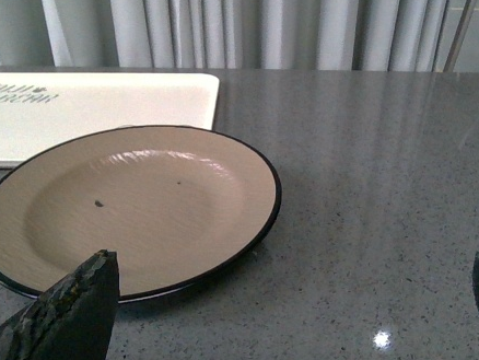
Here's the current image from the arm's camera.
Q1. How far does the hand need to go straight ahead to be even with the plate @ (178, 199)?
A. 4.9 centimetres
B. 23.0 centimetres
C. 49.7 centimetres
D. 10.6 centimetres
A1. B

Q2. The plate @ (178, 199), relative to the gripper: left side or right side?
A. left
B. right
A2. A

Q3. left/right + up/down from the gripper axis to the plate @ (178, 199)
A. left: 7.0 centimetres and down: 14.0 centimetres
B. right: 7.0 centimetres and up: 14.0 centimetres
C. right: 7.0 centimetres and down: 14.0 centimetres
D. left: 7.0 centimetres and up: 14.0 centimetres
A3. A

